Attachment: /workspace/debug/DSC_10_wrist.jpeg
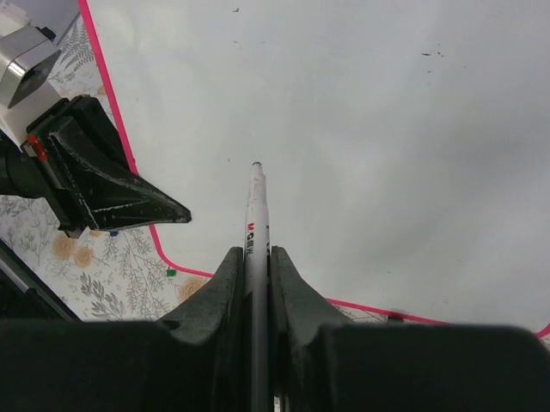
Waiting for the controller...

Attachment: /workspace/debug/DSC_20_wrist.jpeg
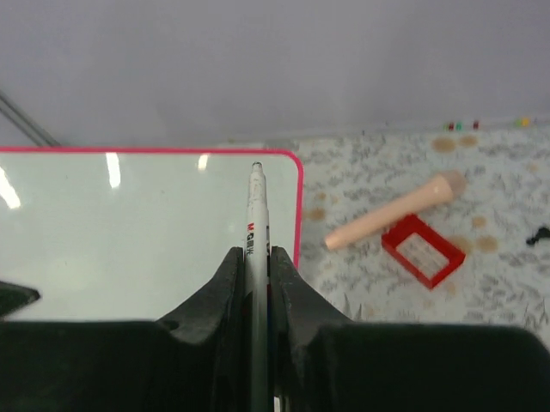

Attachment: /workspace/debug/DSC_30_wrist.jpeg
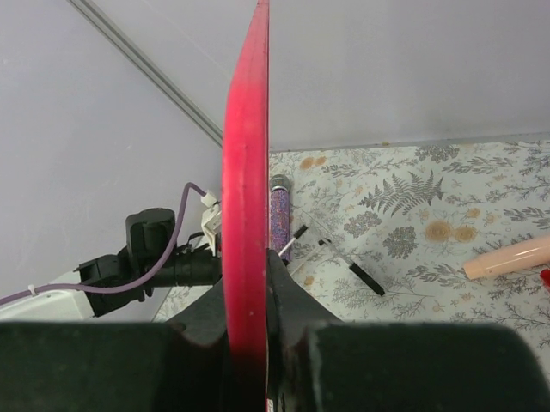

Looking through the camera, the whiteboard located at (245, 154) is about 2.4 inches away.
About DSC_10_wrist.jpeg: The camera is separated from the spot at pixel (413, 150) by 9.8 inches.
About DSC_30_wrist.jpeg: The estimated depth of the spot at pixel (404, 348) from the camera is 1.3 inches.
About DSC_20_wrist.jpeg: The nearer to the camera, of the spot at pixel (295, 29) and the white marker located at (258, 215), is the white marker located at (258, 215).
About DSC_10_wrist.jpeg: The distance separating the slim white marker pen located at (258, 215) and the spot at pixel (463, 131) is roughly 6.2 inches.
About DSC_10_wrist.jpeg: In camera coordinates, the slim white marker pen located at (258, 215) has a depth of 5.9 inches.
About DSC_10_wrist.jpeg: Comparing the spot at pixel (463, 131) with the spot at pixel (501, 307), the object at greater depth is the spot at pixel (501, 307).
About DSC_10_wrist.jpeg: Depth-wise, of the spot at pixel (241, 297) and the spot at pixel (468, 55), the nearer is the spot at pixel (241, 297).
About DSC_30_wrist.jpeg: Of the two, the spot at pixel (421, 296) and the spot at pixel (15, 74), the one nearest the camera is the spot at pixel (421, 296).
